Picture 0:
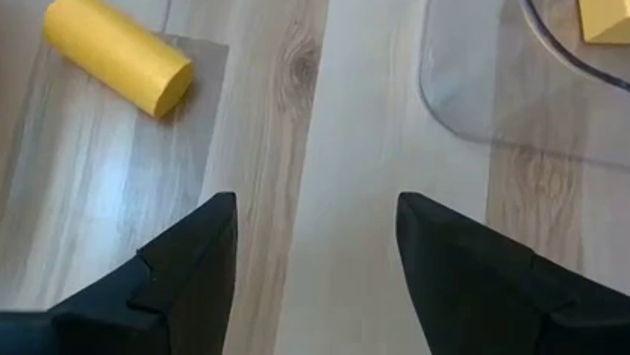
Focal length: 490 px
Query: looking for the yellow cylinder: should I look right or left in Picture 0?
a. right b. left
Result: b
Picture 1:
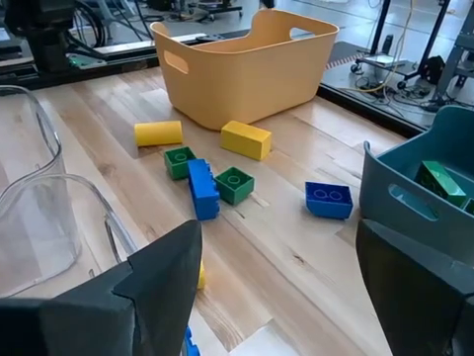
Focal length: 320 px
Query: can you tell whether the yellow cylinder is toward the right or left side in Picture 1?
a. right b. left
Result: b
